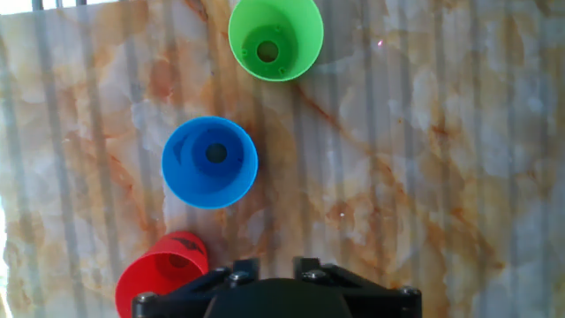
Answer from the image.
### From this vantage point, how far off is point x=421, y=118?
43 cm.

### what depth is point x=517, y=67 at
44 cm.

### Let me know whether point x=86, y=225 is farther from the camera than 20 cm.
Yep.

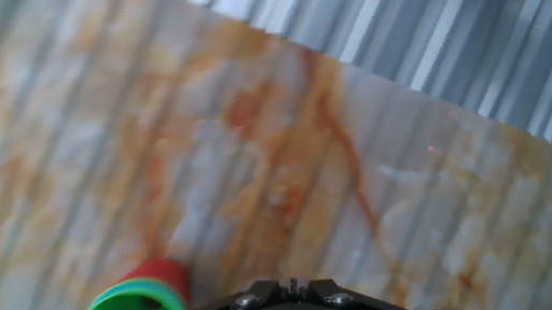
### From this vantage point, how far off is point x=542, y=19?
50 cm.

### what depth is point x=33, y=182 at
46 cm.

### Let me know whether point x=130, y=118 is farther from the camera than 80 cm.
Nope.

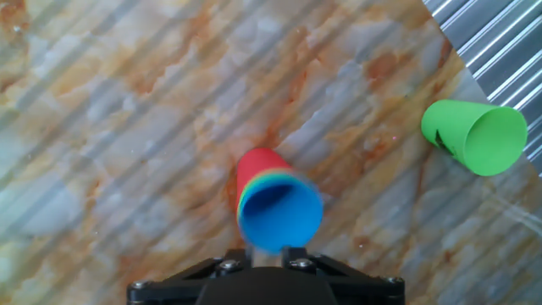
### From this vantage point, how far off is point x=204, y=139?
42 cm.

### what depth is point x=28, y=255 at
42 cm.

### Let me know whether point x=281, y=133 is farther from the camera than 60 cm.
Nope.

